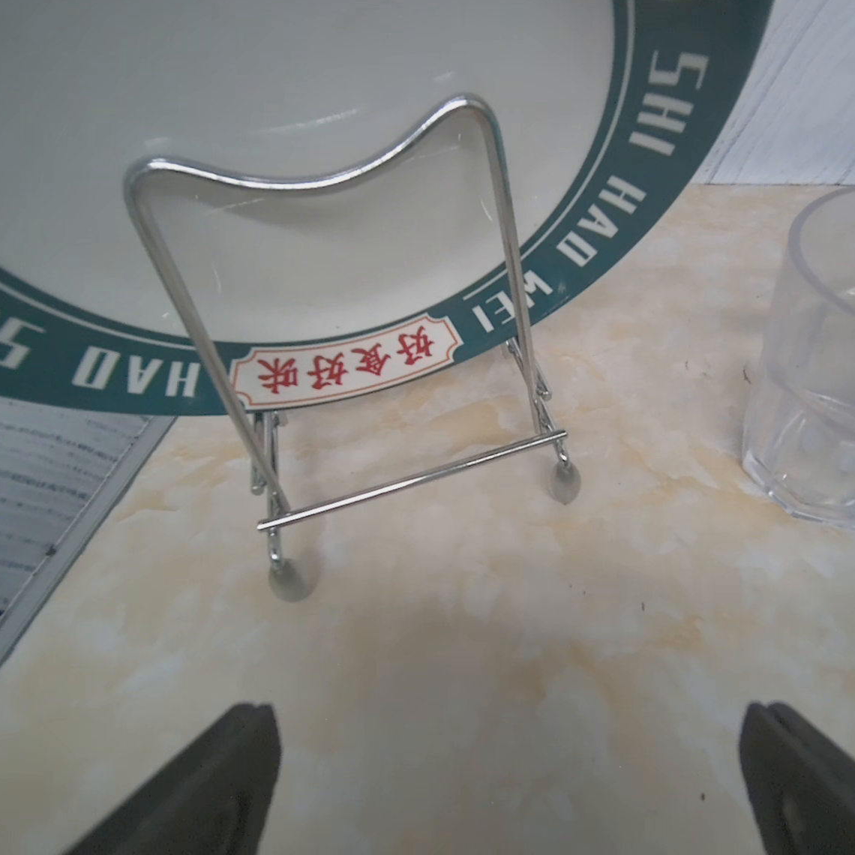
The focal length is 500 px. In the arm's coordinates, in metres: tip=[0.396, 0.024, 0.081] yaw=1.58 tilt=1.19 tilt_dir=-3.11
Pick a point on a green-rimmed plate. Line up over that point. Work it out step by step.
Green-rimmed plate: at (223, 111)
Spot straight below the gripper: (508, 783)
Error right in the picture ≈ -0.048 m
Error up in the picture ≈ 0.084 m
Picture right, in the arm's axes = (cos(yaw), sin(yaw)) = (cos(1.58), sin(1.58)) = (-0.009, 1.000)
Picture up, in the arm's axes = (-sin(yaw), cos(yaw)) = (-1.000, -0.009)
Move = error right * picture right + error up * picture up = -0.048 * (-0.009, 1.000) + 0.084 * (-1.000, -0.009) = (-0.084, -0.049) m
Goal = tip + move = (0.396, 0.024) + (-0.084, -0.049) = (0.312, -0.025) m
Distance to move = sqrt((-0.084)^2 + (-0.049)^2) = 0.097 m
Lined up already (within 0.02 m)? 0.097 >= 0.02, so no
